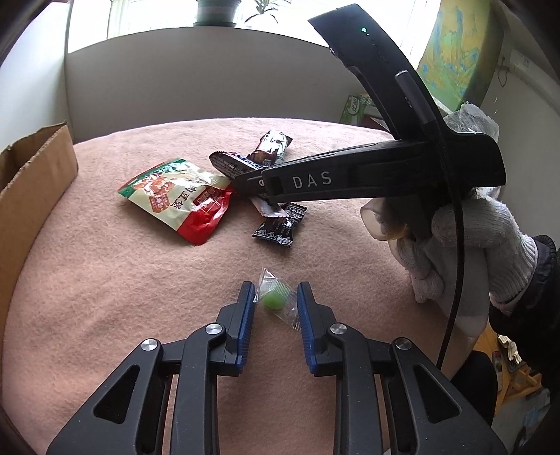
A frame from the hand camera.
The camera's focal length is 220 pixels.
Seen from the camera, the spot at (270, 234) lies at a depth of 15.4 centimetres.
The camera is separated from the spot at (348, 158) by 7.7 centimetres.
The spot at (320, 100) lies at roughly 76.7 centimetres from the camera.
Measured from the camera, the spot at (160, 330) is 9.7 centimetres away.
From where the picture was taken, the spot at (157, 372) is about 5.5 centimetres away.
